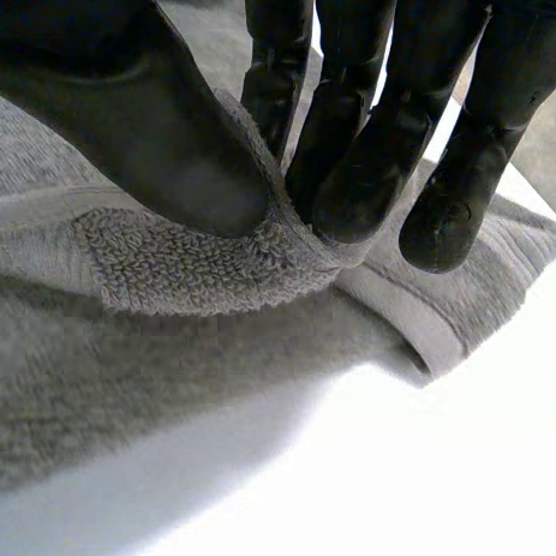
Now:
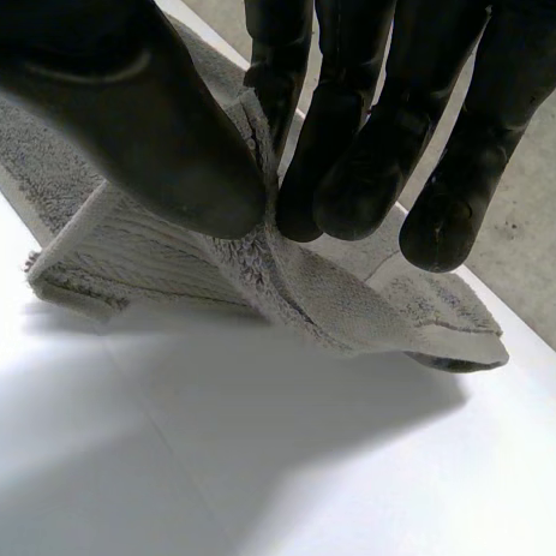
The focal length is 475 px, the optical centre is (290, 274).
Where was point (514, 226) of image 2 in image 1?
out of view
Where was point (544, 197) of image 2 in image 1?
out of view
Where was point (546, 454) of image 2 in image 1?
out of view
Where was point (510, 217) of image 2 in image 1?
out of view
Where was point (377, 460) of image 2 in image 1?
[526, 455]
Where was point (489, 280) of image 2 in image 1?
out of view
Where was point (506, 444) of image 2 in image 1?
out of view
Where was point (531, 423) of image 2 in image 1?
out of view
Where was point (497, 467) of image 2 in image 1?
out of view
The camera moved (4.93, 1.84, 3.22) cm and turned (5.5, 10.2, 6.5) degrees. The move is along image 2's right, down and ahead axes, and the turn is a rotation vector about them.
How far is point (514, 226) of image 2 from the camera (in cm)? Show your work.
Same point in image 1: out of view, so can't triangulate
Estimated depth ≈ 59.1 cm
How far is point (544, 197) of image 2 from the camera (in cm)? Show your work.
Same point in image 1: out of view, so can't triangulate
Estimated depth ≈ 57.0 cm
